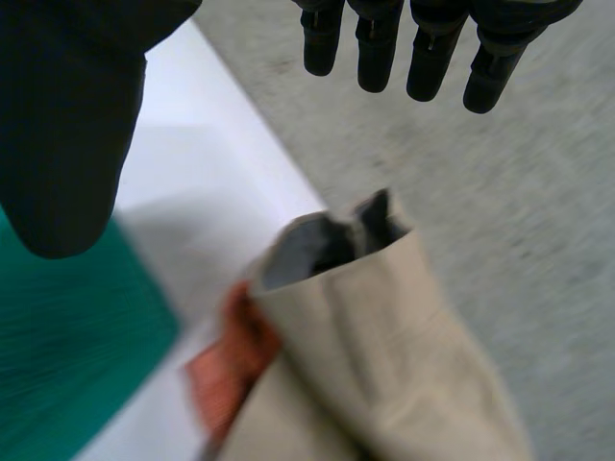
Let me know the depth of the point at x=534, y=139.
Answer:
approximately 49.8 cm
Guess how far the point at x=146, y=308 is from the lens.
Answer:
approximately 21.7 cm
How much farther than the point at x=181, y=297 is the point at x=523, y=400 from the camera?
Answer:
approximately 35.7 cm
